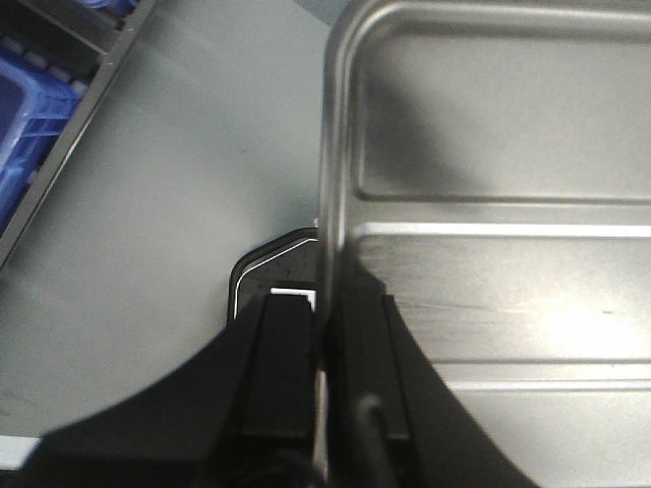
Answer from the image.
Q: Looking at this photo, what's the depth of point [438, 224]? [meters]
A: Approx. 0.131 m
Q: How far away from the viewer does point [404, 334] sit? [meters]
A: Approx. 0.097 m
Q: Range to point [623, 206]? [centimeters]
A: Approx. 13.6 cm
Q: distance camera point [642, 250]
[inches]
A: Approx. 5.6 in
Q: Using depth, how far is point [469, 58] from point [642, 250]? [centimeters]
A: Approx. 7.5 cm
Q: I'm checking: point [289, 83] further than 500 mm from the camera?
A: Yes
